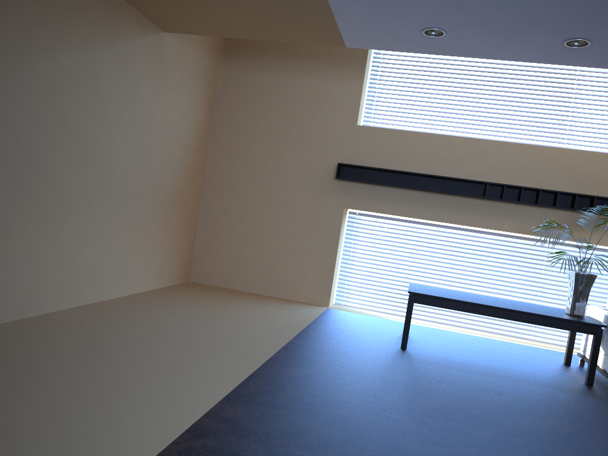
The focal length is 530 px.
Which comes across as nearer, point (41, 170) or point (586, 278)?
point (41, 170)

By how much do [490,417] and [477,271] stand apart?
12.3 feet

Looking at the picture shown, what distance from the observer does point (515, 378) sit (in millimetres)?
4940

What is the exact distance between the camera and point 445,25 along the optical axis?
15.0 feet

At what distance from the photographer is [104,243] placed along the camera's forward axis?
5.47 m

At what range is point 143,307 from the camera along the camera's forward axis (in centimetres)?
555

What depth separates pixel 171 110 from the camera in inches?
252

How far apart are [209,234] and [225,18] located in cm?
330

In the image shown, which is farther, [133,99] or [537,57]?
[133,99]

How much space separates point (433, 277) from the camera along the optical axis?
7355 millimetres

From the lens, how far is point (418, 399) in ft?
12.8

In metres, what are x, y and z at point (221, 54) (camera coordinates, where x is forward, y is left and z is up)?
(7.54, 1.19, 2.68)

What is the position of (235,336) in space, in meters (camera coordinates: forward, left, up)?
(4.92, 0.64, -0.89)

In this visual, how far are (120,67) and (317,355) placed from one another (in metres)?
3.42

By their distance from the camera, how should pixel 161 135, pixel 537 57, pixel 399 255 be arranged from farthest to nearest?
1. pixel 399 255
2. pixel 161 135
3. pixel 537 57

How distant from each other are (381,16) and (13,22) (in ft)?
9.57

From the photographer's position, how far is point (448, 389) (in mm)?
4257

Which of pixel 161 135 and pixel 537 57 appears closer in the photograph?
pixel 537 57

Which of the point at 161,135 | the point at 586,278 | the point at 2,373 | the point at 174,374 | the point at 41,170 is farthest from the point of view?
the point at 161,135

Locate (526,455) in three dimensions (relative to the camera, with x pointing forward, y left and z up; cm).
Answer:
(315, -133, -128)

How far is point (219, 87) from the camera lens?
7596 mm

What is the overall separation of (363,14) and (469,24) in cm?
91

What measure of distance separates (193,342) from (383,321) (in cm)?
307
